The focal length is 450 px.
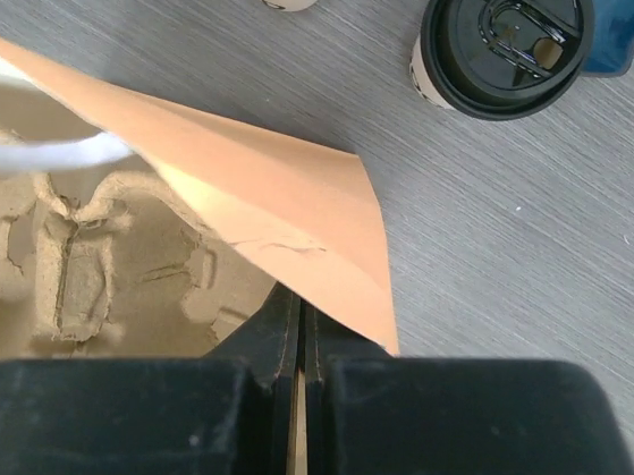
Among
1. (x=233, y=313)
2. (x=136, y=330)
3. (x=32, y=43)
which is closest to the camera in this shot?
(x=136, y=330)

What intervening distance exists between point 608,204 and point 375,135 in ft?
0.654

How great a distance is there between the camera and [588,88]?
34.2 centimetres

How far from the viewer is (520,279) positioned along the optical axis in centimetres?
37.6

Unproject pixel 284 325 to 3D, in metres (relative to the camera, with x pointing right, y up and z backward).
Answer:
(-0.007, -0.020, -0.099)

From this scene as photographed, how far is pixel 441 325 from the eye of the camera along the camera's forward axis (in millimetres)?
385

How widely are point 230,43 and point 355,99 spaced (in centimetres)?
10.4

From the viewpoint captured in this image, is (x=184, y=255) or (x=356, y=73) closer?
(x=184, y=255)

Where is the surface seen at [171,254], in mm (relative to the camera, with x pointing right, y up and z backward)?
(-62, -7, -188)

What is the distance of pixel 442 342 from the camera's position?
1.273 feet

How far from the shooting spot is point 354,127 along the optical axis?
35.0 centimetres

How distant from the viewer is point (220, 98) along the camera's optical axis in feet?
1.131

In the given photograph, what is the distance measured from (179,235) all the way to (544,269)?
313mm

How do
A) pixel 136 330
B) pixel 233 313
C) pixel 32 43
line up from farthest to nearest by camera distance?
pixel 32 43
pixel 233 313
pixel 136 330

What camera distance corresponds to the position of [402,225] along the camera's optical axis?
36.6 cm

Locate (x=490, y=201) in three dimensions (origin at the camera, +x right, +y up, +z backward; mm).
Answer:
(141, 30, -362)

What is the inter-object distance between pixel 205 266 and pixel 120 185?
59mm

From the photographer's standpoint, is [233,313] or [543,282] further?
[543,282]

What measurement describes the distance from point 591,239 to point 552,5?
0.219m

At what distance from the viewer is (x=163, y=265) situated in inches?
7.37

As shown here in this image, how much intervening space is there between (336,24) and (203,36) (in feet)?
0.333

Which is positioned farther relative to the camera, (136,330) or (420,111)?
(420,111)

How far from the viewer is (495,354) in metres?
0.390
